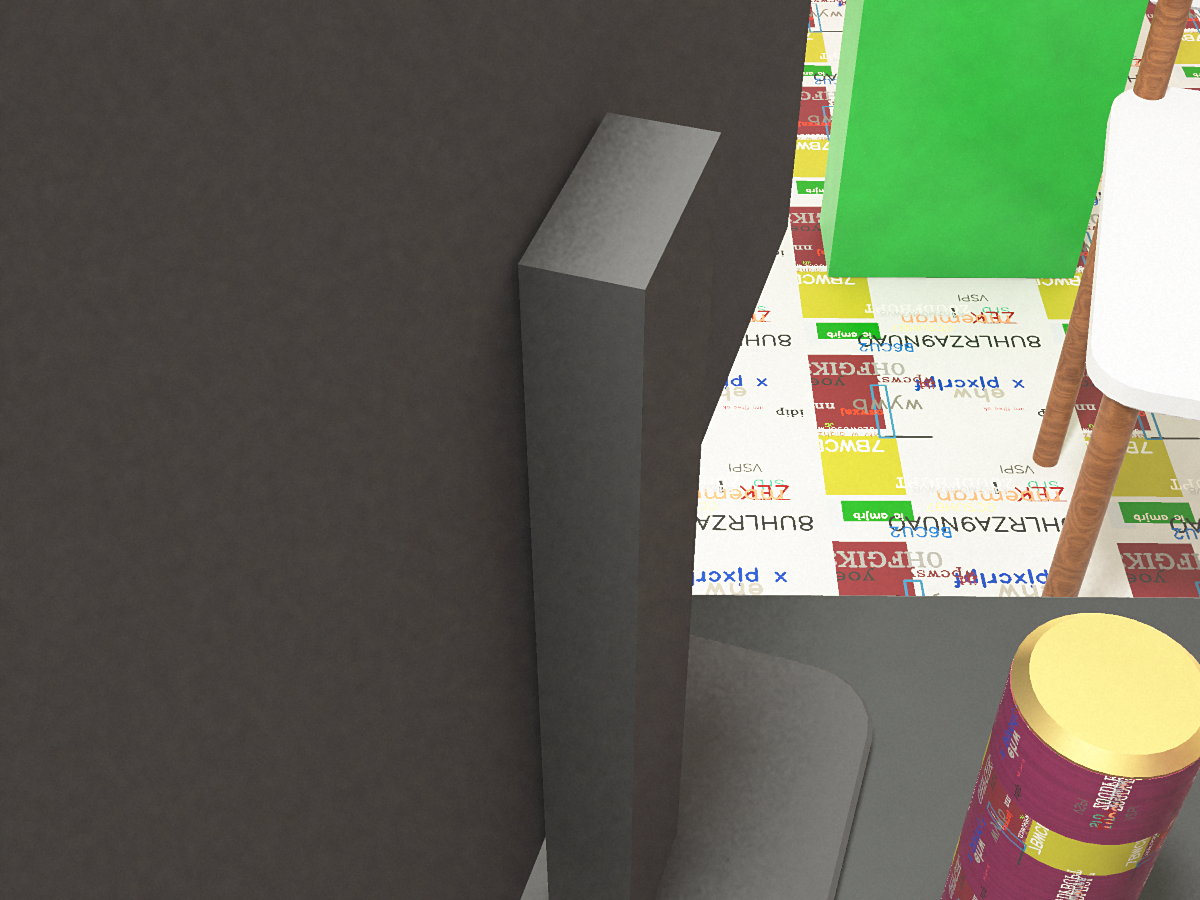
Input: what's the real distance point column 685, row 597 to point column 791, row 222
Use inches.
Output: 64.6 inches
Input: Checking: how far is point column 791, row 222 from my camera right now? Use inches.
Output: 79.1 inches
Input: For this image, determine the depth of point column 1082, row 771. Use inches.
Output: 15.4 inches
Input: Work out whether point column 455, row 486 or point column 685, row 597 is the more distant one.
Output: Point column 685, row 597
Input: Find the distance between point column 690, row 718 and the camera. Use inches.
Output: 21.4 inches
